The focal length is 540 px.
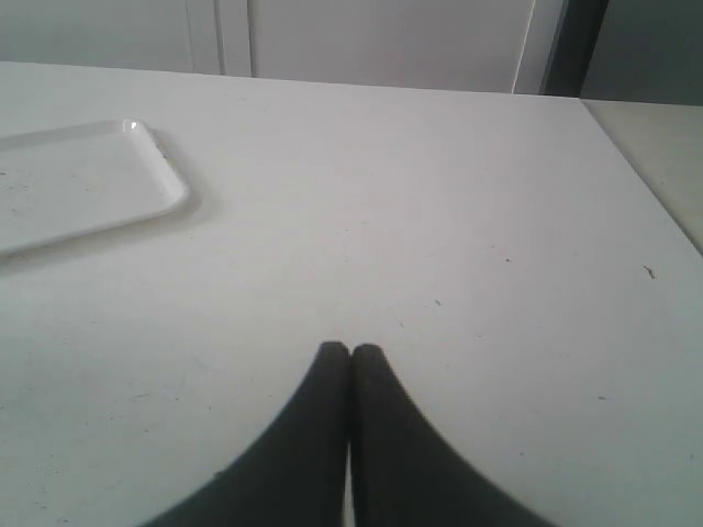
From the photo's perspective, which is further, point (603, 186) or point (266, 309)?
point (603, 186)

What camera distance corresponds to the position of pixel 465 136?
1.926ft

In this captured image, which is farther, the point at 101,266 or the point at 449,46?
the point at 449,46

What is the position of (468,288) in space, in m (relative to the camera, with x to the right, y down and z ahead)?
(0.084, 0.034, 0.385)

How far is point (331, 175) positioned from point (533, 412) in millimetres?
282

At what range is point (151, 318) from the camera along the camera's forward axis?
346 mm

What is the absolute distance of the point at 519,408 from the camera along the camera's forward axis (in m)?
0.30

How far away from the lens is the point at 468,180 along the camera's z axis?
509 millimetres

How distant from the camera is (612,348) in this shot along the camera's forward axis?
0.35 metres

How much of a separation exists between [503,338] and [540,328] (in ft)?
0.10

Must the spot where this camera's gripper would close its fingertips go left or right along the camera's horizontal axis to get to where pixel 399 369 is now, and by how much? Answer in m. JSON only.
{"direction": "right", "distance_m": 0.030}

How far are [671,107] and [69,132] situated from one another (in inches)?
27.51

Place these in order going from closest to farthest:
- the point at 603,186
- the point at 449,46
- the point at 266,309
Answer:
the point at 266,309 → the point at 603,186 → the point at 449,46

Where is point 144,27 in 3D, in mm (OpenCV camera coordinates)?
(-382, -396, 1017)

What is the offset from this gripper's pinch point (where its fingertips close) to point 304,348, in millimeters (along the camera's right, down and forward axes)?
(-27, 35, 212)

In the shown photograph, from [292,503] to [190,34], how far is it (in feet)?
3.53

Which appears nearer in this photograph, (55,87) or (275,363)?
(275,363)

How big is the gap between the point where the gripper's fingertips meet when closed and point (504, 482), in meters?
0.19

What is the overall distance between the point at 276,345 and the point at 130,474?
0.342 ft

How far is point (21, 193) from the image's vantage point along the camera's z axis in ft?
1.48

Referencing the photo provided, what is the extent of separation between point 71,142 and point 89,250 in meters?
0.18

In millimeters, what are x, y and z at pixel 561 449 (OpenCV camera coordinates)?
(111, 110, 286)

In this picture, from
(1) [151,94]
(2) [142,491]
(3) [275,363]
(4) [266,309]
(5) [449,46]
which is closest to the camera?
(2) [142,491]

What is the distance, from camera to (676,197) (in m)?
0.51

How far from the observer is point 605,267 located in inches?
16.28

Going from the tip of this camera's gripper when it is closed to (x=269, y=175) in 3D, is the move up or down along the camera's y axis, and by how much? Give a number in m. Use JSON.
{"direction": "up", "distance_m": 0.092}

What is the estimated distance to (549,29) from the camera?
0.95 m
